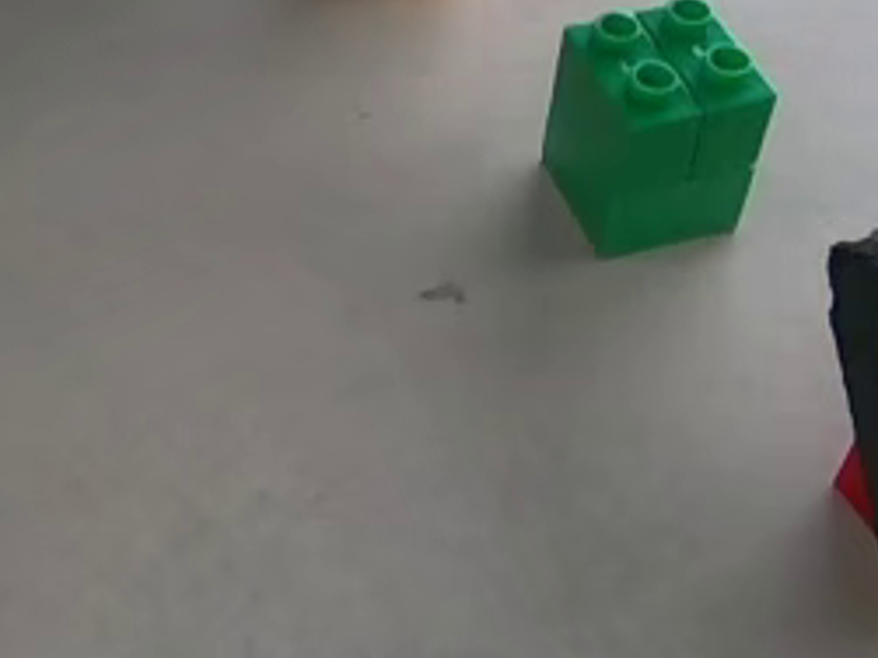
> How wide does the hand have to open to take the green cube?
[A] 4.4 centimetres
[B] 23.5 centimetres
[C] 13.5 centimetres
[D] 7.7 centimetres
[A]
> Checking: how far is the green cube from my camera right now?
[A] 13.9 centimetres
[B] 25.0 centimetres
[B]
